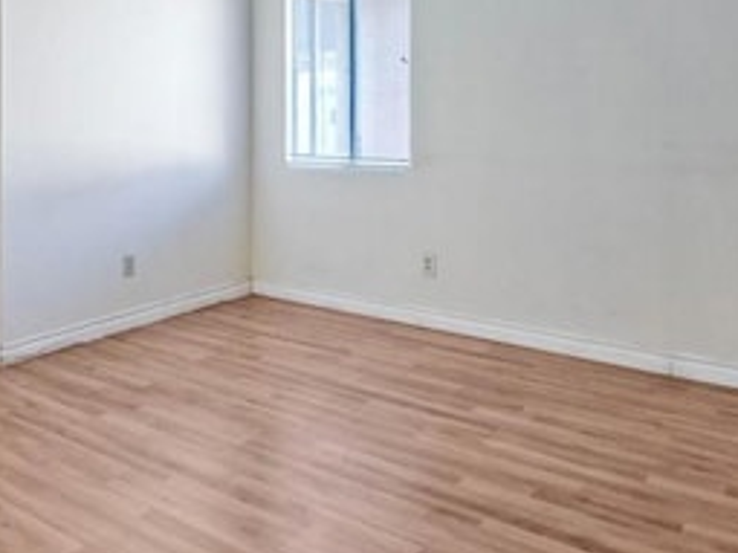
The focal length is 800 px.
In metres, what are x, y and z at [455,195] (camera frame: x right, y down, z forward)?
(0.42, -0.44, 4.23)

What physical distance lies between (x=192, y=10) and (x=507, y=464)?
295 centimetres

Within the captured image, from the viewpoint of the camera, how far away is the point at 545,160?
3.94 metres

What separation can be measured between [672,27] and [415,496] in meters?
2.29

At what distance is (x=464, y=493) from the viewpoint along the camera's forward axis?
261 centimetres

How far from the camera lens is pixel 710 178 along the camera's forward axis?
141 inches

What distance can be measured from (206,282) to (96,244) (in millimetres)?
895

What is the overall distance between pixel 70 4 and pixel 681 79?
9.20 ft

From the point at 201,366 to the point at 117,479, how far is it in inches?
44.5

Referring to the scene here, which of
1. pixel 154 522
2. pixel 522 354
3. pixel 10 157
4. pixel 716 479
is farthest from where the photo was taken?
pixel 522 354

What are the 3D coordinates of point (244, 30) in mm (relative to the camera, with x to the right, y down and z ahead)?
(-779, -1528, 4723)

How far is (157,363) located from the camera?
367 centimetres

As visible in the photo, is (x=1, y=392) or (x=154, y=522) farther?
(x=1, y=392)

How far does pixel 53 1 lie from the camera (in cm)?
348

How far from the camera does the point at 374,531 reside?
2.37 meters

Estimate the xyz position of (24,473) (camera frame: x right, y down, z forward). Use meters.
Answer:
(-1.12, 0.62, 2.55)

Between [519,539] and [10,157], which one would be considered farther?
[10,157]

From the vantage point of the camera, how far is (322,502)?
2.50 m

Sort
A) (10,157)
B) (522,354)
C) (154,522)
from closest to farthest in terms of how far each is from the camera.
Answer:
(154,522) < (10,157) < (522,354)

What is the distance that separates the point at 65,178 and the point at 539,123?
232 cm

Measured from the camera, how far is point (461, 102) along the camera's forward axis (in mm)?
4120

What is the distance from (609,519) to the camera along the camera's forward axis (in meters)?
2.52

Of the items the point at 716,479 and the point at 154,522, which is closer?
the point at 154,522
